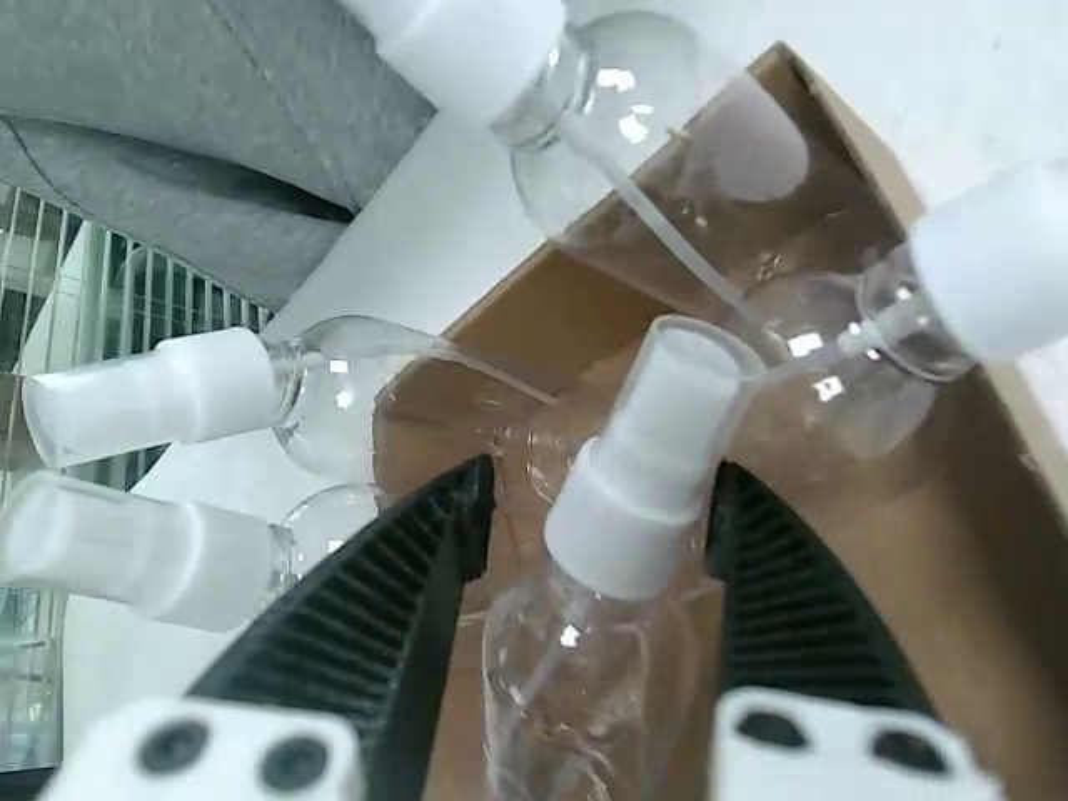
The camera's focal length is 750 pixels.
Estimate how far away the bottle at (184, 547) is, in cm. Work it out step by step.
Real span ≈ 2.4 cm
Opposite edges: (181, 625), (187, 503)
Apparent span = √((187 - 181)² + (625 - 503)²) = 122 px
Depth = focal length · real span / apparent span = 750 · 2.4 / 122 = 14.8 cm
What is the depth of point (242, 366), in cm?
17.5
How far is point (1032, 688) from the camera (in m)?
0.15
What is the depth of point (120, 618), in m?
0.54
